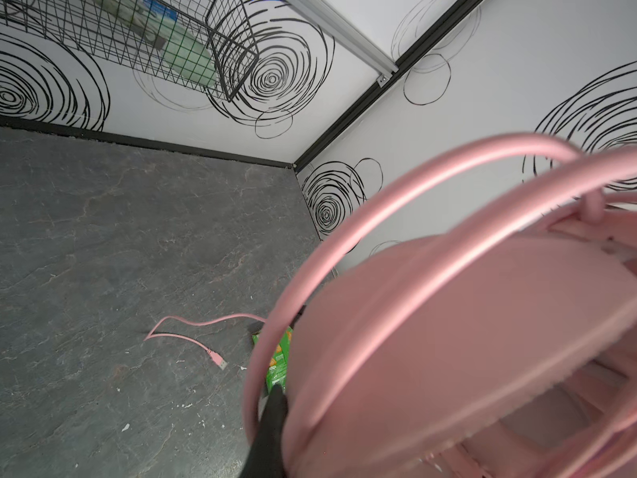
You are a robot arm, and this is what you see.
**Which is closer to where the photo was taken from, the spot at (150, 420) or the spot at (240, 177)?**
spot at (150, 420)

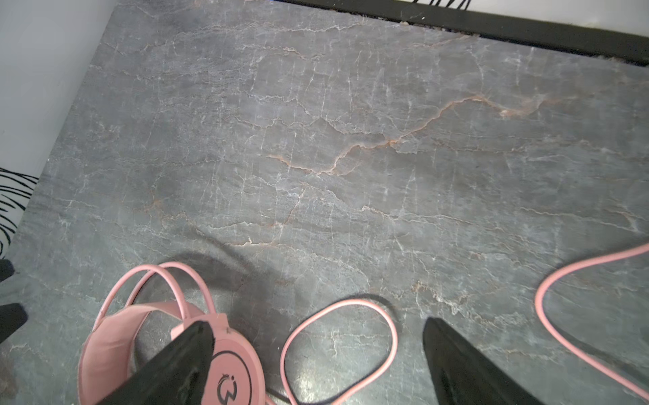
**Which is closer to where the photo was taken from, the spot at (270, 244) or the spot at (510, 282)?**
spot at (510, 282)

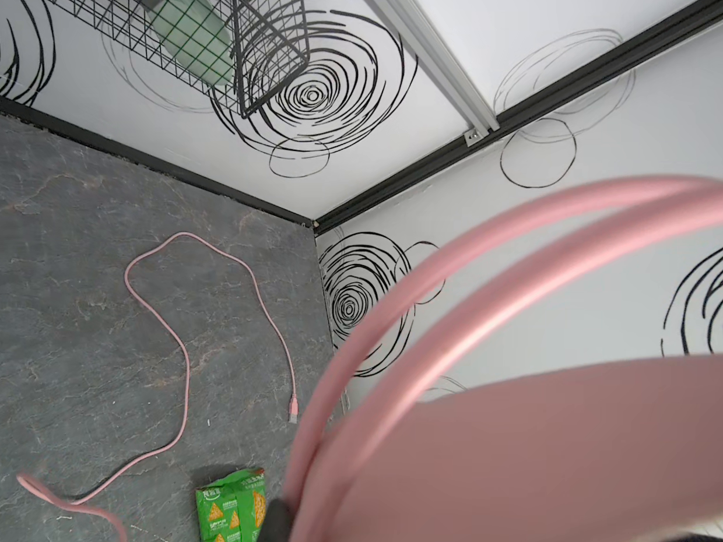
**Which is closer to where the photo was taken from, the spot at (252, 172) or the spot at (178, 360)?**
spot at (178, 360)

